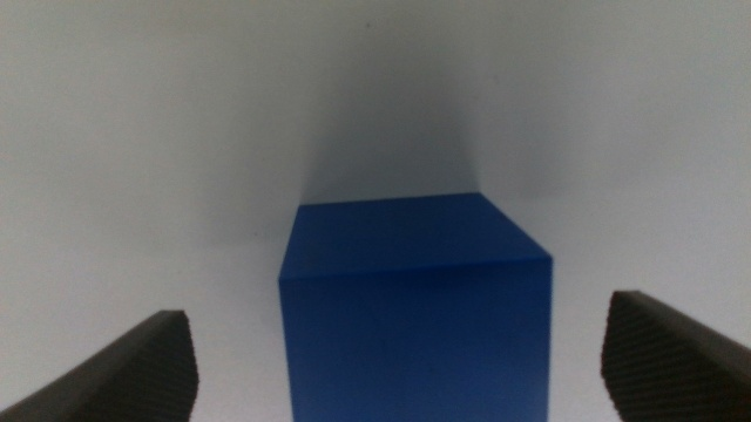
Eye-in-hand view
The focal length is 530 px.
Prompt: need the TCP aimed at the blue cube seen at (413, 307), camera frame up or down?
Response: Up

